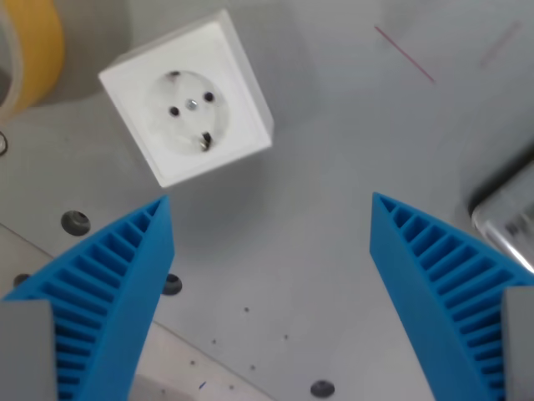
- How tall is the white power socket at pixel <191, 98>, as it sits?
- It stands 2.0 inches high.
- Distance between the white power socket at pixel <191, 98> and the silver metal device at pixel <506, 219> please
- Best guess: 7.6 inches.
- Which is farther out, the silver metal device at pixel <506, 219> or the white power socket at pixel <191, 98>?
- Farther: the silver metal device
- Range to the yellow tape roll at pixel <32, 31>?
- 9.2 inches from the camera.
